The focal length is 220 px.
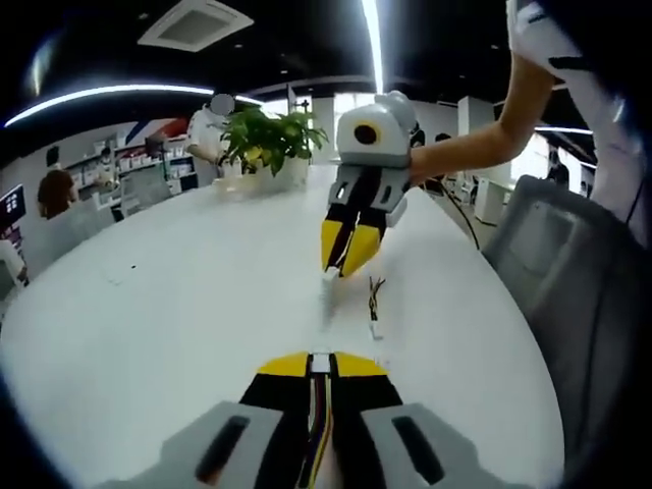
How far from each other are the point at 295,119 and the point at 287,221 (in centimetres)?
40.9

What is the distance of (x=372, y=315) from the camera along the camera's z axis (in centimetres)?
19.7

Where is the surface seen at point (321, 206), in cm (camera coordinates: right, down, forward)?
(-0.9, -11.9, 55.1)

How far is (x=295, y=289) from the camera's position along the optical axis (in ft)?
0.784

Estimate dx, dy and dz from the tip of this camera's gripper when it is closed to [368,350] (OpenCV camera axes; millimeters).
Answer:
(38, 30, 36)

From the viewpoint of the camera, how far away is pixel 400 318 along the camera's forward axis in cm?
19.2

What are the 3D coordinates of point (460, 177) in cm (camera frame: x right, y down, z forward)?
(290.4, -158.4, 372.3)

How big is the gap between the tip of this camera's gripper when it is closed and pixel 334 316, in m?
0.077

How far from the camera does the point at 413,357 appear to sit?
5.90 inches

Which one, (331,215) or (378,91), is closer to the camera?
(331,215)

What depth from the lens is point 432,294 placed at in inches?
8.70

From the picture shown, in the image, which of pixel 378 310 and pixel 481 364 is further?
pixel 378 310

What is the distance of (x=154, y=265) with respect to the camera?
0.284 metres

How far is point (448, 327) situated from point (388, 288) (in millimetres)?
84

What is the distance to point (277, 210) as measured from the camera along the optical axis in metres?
0.528

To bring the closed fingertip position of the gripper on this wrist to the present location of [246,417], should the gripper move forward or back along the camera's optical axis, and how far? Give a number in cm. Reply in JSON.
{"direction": "back", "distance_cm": 7.6}

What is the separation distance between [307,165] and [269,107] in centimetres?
586.0

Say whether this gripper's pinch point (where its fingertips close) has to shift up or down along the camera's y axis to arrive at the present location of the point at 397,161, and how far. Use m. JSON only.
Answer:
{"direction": "up", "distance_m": 0.144}

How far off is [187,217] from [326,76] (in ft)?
16.983

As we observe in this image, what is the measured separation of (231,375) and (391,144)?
248 mm

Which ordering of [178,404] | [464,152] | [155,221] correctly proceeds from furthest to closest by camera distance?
[155,221] → [464,152] → [178,404]

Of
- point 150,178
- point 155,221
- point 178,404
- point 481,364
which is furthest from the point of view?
point 150,178

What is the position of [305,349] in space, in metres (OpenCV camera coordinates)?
(-0.016, 0.080, 0.163)

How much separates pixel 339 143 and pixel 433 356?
0.734 feet

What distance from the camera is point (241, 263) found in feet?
0.957

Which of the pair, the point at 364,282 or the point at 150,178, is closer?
the point at 364,282

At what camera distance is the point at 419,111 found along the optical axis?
4.165 meters
